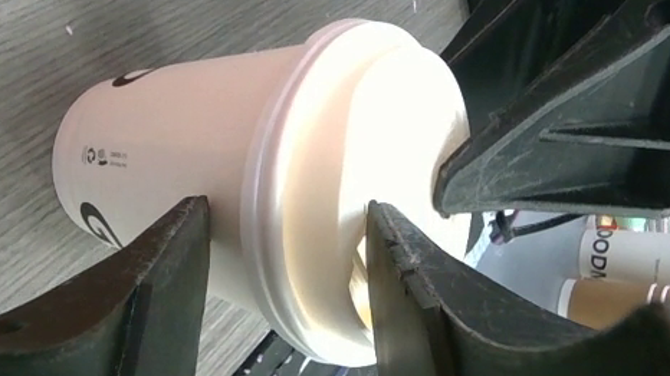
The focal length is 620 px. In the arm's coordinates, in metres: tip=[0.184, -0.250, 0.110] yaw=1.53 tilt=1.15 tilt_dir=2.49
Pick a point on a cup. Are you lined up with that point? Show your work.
Cup: pixel (309, 129)
Where the gripper would land, going straight down: (100, 189)
Offset right in the image ≈ -0.005 m, ignoring height (the point only appears right of the landing spot because of the viewpoint)
Offset up in the image ≈ 0.020 m
Image right, in the arm's axes = (cos(yaw), sin(yaw)) = (cos(1.53), sin(1.53)) = (0.041, 0.999)
Image up, in the arm's axes = (-sin(yaw), cos(yaw)) = (-0.999, 0.041)
Move = offset right × image right + offset up × image up = -0.005 × (0.041, 0.999) + 0.020 × (-0.999, 0.041) = (-0.020, -0.004) m
New position = tip + move = (0.184, -0.250) + (-0.020, -0.004) = (0.164, -0.254) m
Distance to move = √((-0.020)² + (-0.004)²) = 0.02040 m
Lined up (within 0.02 m)? 0.02040 ≥ 0.02, so no
